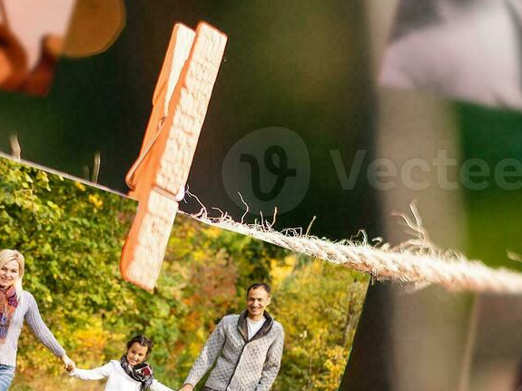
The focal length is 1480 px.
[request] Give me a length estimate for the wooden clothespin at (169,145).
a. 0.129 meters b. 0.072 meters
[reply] b.
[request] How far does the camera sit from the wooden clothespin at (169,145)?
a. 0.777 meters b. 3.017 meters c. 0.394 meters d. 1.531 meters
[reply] c.
